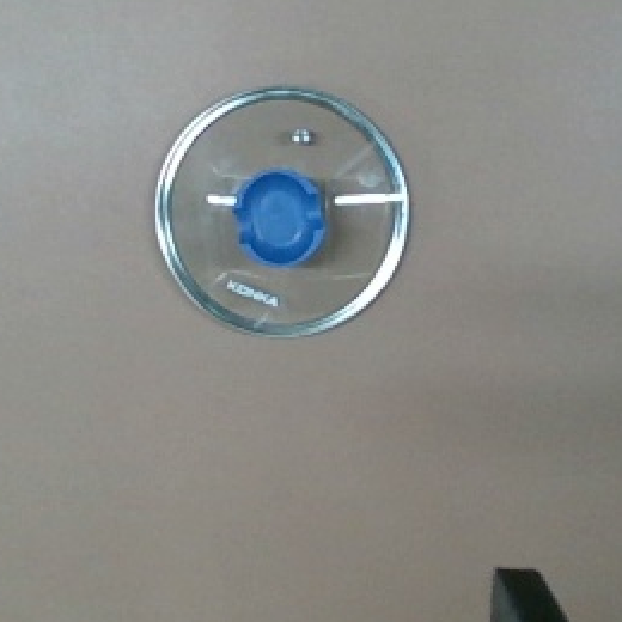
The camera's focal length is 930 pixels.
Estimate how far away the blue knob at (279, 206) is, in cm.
58.7
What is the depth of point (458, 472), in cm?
65.8
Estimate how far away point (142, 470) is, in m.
0.665
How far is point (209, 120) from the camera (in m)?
0.636
